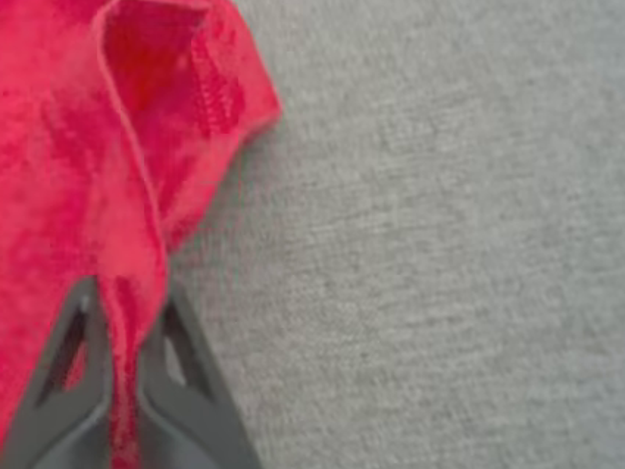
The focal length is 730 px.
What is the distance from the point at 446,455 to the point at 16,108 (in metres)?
0.109

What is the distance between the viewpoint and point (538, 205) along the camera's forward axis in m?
0.156

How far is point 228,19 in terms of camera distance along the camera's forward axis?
168mm

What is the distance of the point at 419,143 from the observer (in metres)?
0.163

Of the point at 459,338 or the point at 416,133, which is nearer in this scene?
the point at 459,338

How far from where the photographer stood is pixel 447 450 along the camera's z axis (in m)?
0.127

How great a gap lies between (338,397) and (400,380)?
0.036ft

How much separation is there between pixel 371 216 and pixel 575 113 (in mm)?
50

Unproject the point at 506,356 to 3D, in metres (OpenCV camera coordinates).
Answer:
(0.031, 0.021, 0.137)

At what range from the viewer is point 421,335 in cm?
13.8

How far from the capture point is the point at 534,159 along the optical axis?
162mm

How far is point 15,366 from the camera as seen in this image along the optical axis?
11.5cm

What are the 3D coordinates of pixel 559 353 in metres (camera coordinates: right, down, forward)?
(0.040, 0.020, 0.138)

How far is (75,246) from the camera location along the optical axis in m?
0.124

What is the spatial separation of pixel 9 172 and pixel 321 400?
0.249 feet

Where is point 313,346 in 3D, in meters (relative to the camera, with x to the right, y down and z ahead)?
(0.000, 0.020, 0.135)

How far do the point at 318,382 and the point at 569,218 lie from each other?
0.059m

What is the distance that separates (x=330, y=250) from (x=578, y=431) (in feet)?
0.162

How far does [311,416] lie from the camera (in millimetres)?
127
